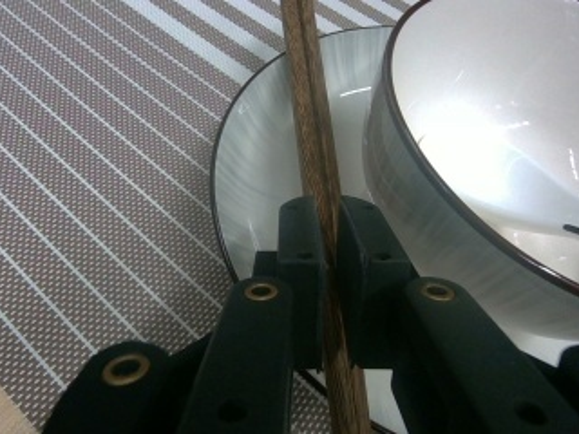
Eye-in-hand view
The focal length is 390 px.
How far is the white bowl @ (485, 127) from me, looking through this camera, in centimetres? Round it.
about 15 centimetres
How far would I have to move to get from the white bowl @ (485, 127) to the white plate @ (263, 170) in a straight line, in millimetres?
about 86 millimetres
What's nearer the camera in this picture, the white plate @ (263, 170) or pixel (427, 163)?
pixel (427, 163)
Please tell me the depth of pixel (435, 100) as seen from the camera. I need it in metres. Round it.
about 0.14 metres
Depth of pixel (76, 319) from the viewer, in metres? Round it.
about 0.13 metres
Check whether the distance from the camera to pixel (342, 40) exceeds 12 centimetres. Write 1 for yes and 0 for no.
1
